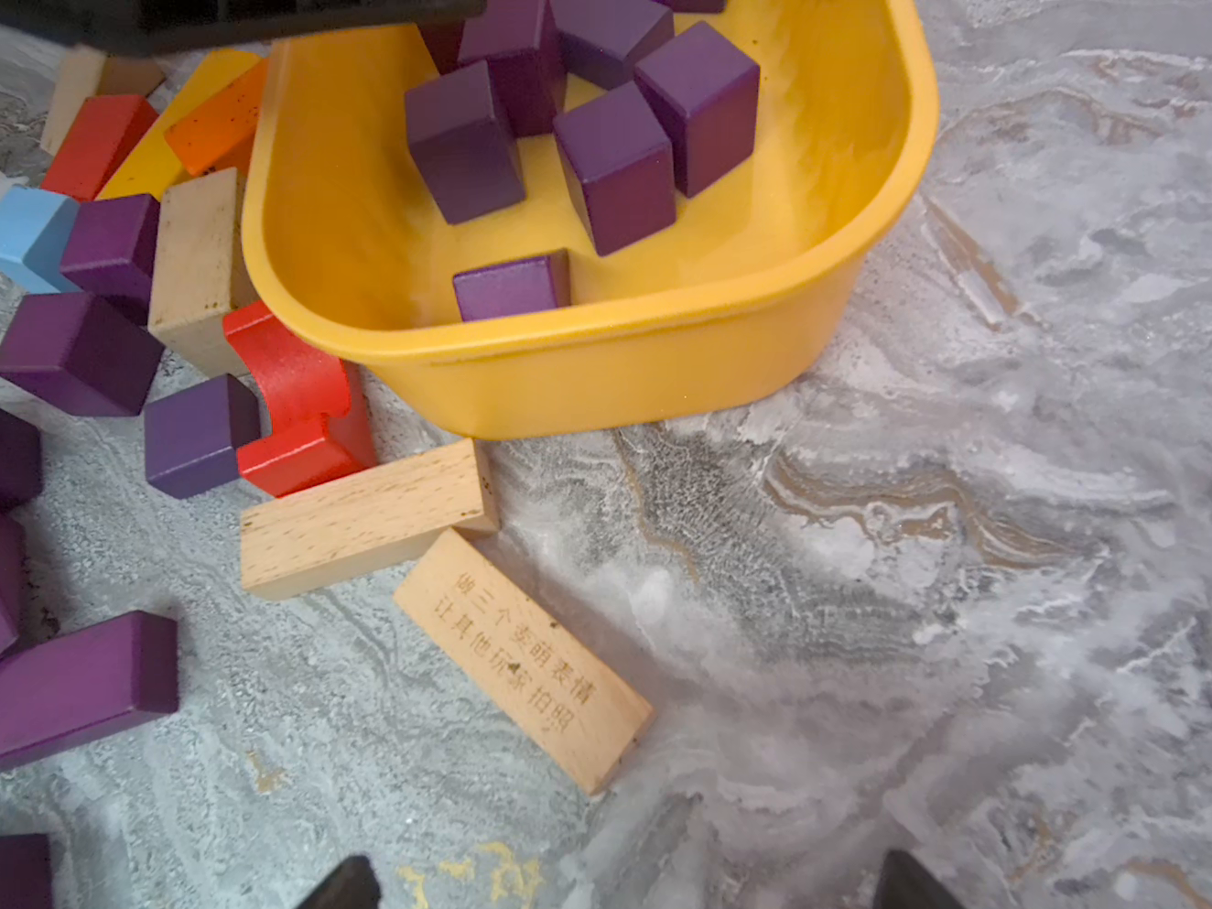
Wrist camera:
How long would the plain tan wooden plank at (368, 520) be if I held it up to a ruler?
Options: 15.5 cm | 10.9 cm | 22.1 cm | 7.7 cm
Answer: 7.7 cm
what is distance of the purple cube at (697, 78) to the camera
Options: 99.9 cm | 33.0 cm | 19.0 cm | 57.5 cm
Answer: 19.0 cm
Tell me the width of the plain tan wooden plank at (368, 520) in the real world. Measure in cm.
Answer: 2.7 cm.
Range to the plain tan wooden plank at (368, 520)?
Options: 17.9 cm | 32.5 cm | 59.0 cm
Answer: 17.9 cm
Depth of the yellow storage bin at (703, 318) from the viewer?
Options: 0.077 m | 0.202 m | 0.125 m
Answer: 0.125 m
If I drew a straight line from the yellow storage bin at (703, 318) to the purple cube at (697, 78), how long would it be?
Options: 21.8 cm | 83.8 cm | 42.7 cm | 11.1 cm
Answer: 11.1 cm
